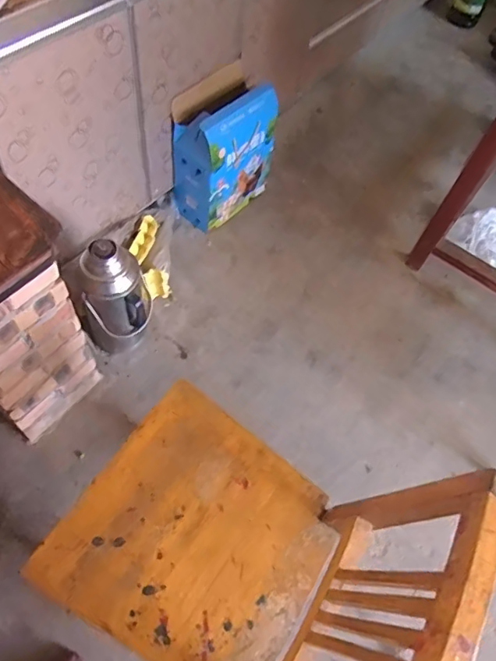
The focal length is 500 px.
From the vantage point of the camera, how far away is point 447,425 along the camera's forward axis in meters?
1.356

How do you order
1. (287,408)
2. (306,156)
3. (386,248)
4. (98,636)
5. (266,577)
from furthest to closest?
(306,156)
(386,248)
(287,408)
(98,636)
(266,577)

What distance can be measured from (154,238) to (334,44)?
1003 mm

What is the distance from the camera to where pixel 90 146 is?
1.199 metres

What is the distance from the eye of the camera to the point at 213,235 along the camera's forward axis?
161.4 centimetres

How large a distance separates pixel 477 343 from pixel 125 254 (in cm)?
104.5

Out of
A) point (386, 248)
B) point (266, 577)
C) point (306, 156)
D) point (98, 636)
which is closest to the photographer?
point (266, 577)

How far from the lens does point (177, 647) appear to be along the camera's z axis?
2.383ft

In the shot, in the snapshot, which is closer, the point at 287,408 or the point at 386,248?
the point at 287,408

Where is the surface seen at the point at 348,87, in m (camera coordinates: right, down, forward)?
(0.387, -0.931, 1.914)

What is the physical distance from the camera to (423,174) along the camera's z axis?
1.858m

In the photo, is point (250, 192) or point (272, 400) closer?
point (272, 400)

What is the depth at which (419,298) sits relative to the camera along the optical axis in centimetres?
153.8

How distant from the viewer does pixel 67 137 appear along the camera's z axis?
3.695 feet

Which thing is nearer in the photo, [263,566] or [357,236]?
[263,566]

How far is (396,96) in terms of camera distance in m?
1.982

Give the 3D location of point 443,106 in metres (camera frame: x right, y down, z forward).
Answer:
(0.787, -0.903, 2.011)

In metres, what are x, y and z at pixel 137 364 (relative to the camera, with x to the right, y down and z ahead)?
(-0.303, 0.093, 1.371)

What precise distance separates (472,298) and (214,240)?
822mm

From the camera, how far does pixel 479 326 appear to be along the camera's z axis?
59.52 inches

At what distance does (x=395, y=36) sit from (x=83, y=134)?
155.7 centimetres

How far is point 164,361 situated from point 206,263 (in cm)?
34.5

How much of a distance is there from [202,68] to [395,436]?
1108mm
